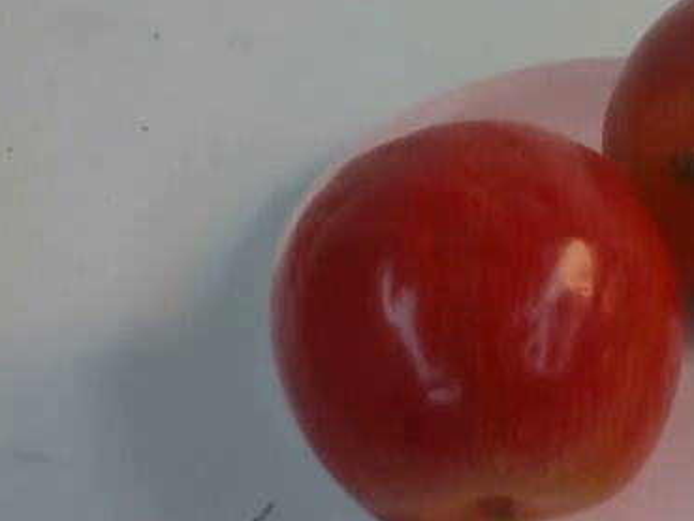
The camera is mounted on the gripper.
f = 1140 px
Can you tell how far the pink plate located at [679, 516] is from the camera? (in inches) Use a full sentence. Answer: The pink plate located at [679, 516] appears at a camera distance of 9.6in.
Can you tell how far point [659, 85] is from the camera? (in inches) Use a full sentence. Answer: Point [659, 85] appears at a camera distance of 9.7in.
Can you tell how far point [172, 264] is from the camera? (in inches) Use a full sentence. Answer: Point [172, 264] appears at a camera distance of 12.4in.
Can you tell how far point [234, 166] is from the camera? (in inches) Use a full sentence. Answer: Point [234, 166] appears at a camera distance of 13.5in.
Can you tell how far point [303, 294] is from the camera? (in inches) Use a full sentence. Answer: Point [303, 294] appears at a camera distance of 8.4in.
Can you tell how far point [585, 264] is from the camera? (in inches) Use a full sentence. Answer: Point [585, 264] appears at a camera distance of 7.6in.
